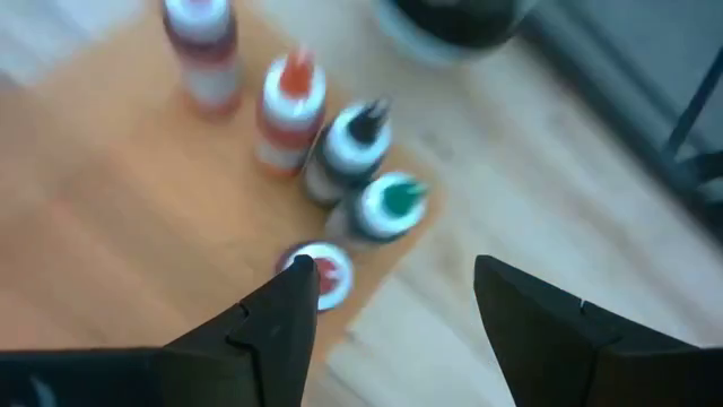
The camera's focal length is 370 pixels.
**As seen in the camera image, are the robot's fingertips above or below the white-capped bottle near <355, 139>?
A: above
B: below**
B

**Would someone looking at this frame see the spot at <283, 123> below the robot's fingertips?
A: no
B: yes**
A

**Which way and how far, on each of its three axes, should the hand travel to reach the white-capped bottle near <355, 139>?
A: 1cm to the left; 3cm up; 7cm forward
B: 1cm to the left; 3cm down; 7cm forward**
A

